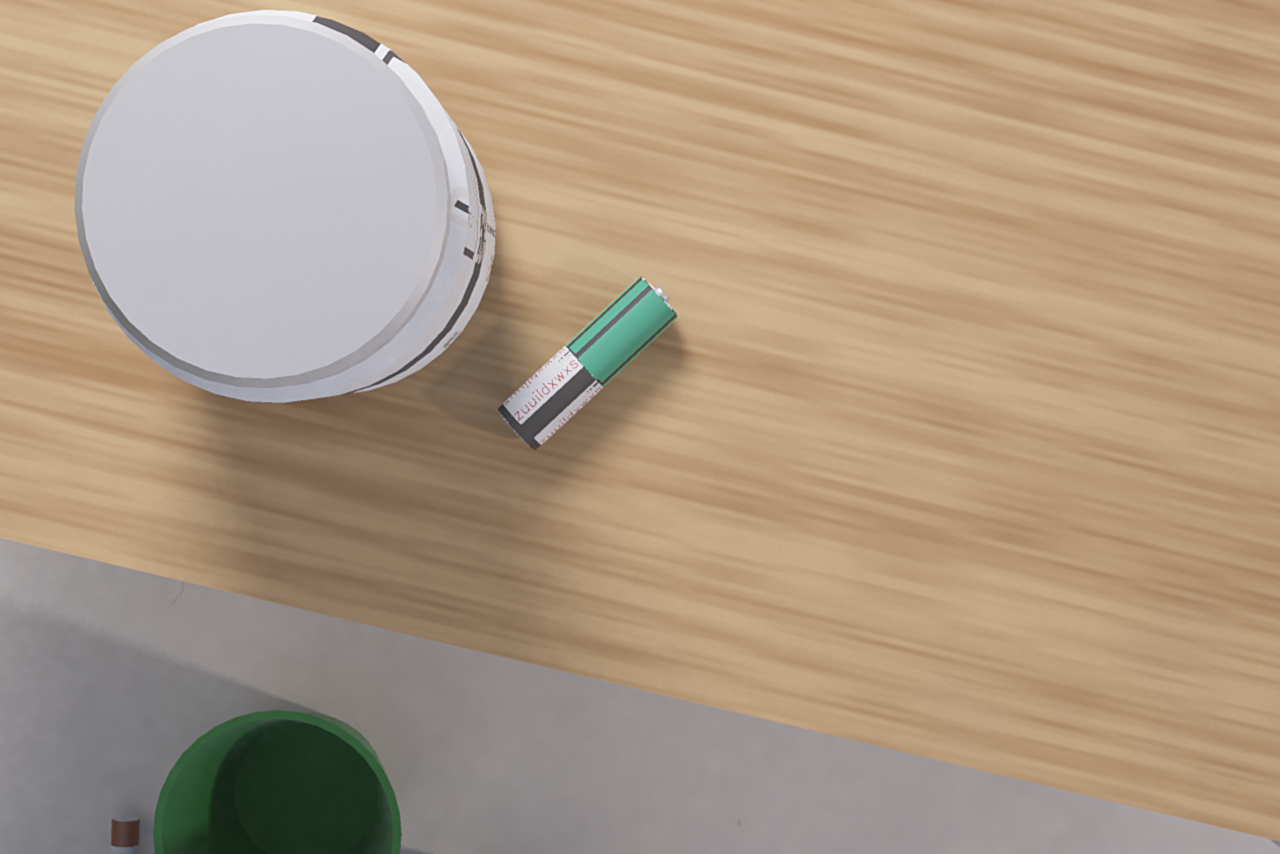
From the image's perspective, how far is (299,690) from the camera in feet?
3.148

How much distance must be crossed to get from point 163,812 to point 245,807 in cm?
8.2

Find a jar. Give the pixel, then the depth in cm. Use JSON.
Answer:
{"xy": [282, 210], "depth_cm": 51.1}

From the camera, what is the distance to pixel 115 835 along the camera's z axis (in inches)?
37.43

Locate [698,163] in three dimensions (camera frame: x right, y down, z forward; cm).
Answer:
(1.5, -6.7, 64.8)

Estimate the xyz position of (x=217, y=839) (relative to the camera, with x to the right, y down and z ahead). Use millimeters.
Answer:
(-155, 151, 929)

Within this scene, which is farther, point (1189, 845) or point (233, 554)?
point (1189, 845)

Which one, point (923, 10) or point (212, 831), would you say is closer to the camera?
point (923, 10)

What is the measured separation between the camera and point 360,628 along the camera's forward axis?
959 mm

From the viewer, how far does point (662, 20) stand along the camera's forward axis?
2.122 feet

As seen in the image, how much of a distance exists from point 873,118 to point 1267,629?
0.166 metres

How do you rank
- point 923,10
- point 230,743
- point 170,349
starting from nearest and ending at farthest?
point 170,349 → point 923,10 → point 230,743

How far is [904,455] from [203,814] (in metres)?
0.377

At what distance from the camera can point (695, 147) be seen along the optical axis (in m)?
0.648

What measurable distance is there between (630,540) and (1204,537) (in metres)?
0.147

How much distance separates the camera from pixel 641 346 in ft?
2.094

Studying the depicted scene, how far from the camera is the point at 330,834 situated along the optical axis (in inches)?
37.68

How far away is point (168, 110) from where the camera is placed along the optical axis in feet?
1.674
